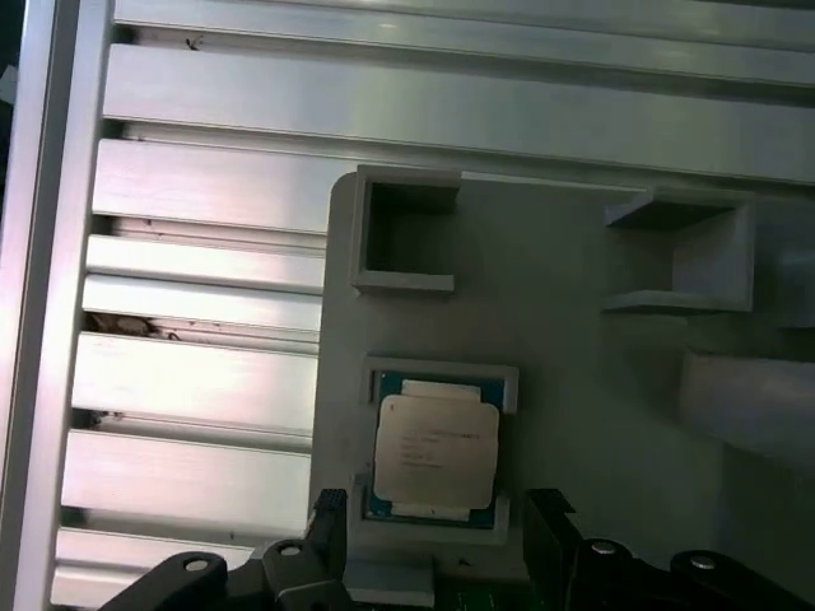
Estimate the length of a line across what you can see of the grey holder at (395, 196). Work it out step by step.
Real span ≈ 4.0 cm
Edges: (401, 291), (408, 169)
Apparent span = sqrt((408 - 401)^2 + (291 - 169)^2) = 122 px
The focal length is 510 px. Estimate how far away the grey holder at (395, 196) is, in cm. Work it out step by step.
Distance from the camera = focal length * real span / apparent span = 510 * 4.0 / 122 = 16.7 cm
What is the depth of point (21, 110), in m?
0.204
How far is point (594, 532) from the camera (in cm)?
11.7
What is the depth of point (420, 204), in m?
0.184
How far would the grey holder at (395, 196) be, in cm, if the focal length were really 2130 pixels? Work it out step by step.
Distance from the camera = focal length * real span / apparent span = 2130 * 4.0 / 122 = 69.8 cm
